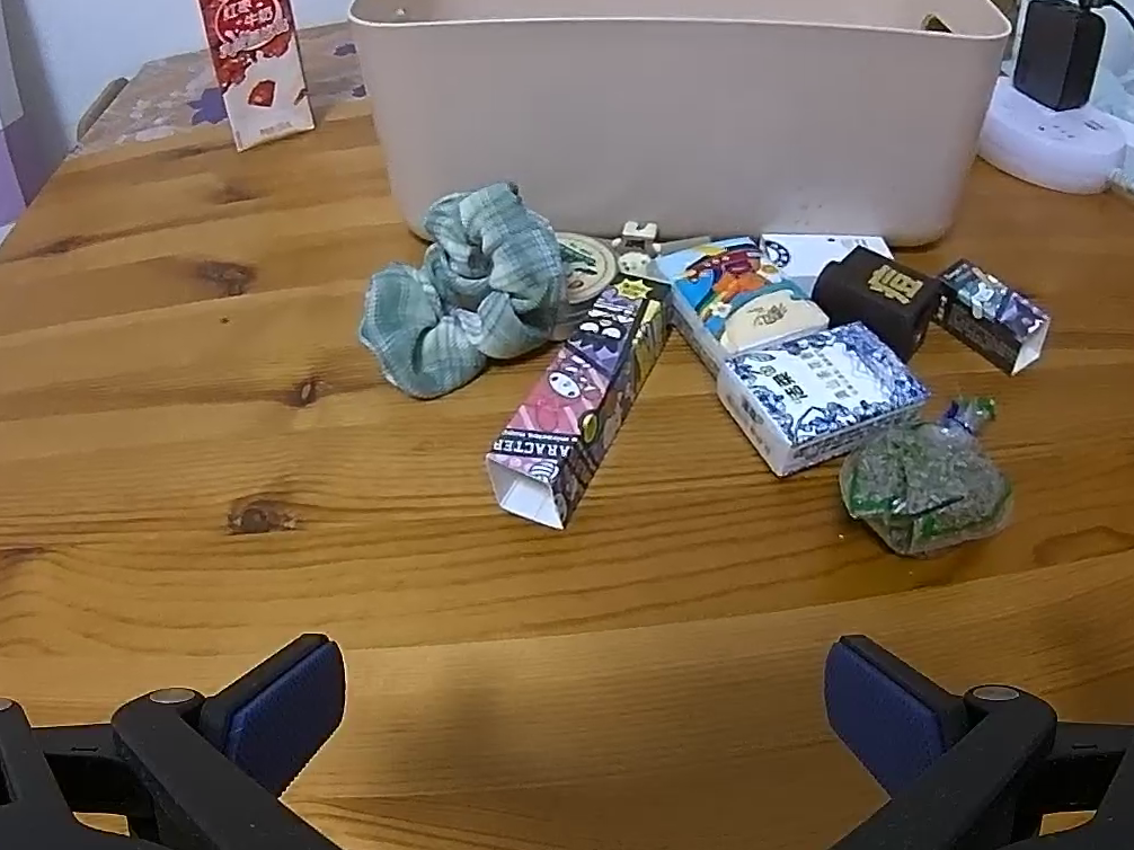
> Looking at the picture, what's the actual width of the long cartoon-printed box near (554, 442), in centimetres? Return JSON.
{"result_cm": 3.3}
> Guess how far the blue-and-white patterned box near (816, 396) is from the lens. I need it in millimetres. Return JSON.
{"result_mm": 285}
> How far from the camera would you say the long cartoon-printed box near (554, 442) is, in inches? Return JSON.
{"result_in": 10.7}
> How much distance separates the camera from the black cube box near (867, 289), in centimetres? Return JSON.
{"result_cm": 31.4}
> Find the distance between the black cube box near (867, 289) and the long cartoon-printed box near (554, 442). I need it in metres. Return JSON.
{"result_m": 0.141}
